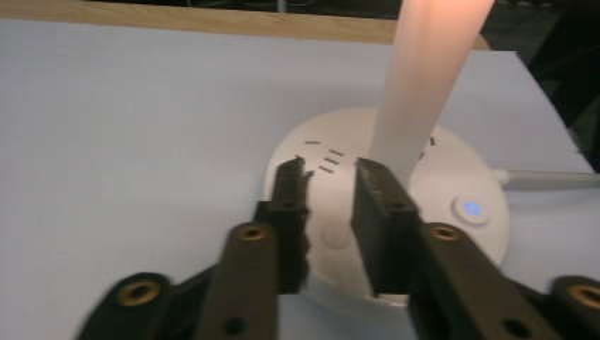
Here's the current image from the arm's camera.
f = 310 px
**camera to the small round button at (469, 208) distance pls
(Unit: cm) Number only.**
13.9

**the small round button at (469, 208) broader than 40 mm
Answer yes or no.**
No

